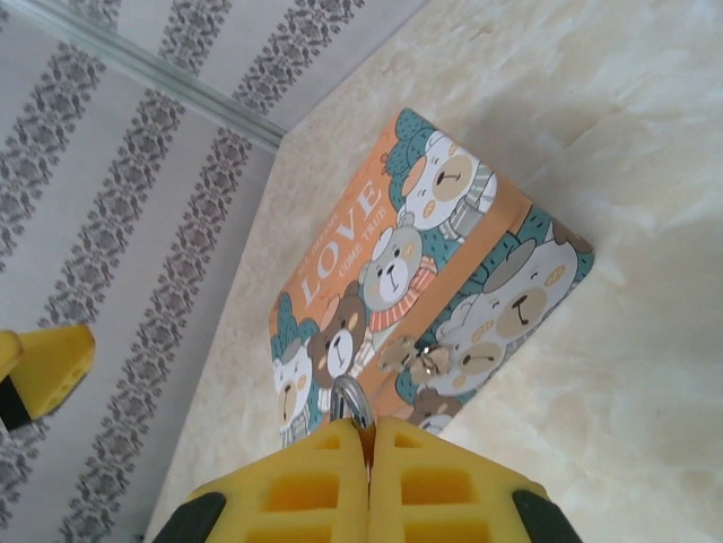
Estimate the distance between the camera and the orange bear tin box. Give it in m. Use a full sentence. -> The orange bear tin box lies at roughly 0.183 metres from the camera.
